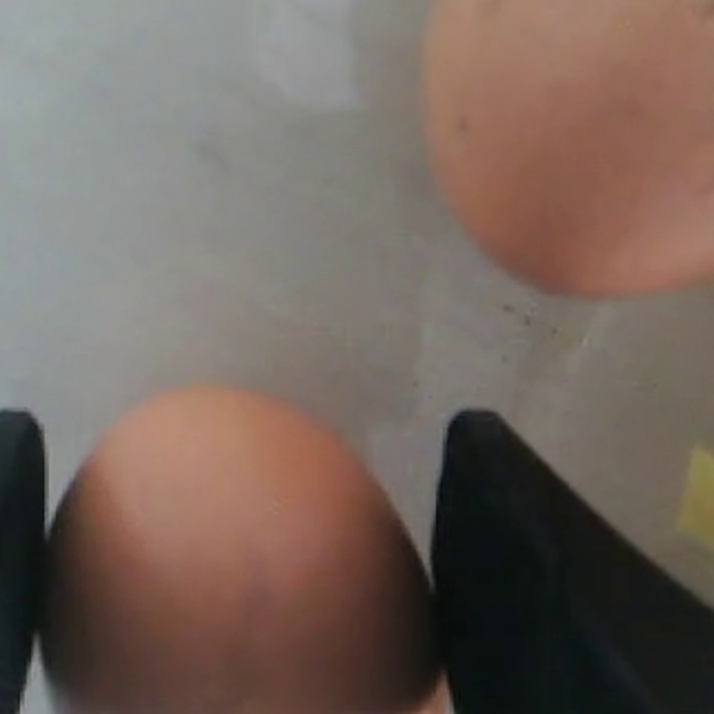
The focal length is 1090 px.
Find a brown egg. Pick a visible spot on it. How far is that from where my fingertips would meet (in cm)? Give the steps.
Where the fingertips would meet: pixel (247, 492), depth ~ 12.0 cm
Brown egg: pixel (239, 635), depth ~ 9.2 cm
Ahead = object depth - fingertip depth = 9.2 - 12.0 = -2.8 cm
Right of the fingertips ~ -0.1 cm
Down from the fingertips ~ 0.4 cm
Distance = sqrt(ahead**2 + right**2 + down**2) = sqrt((-2.8)**2 + (-0.1)**2 + 0.4**2) = 2.8 cm
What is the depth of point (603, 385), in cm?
14.3
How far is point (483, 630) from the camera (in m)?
0.102
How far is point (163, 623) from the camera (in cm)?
9.3
